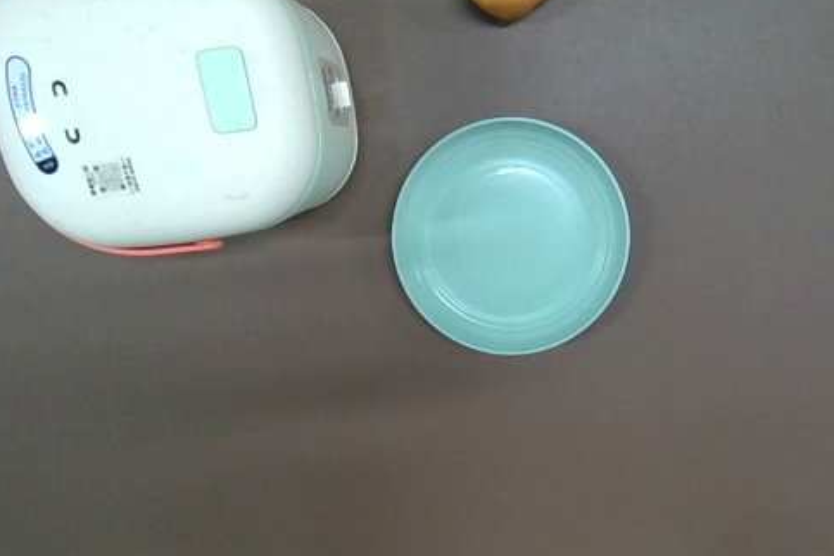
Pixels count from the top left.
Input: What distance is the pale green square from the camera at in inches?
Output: 14.6
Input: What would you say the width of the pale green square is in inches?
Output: 1.0
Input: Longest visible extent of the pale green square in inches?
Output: 1.7
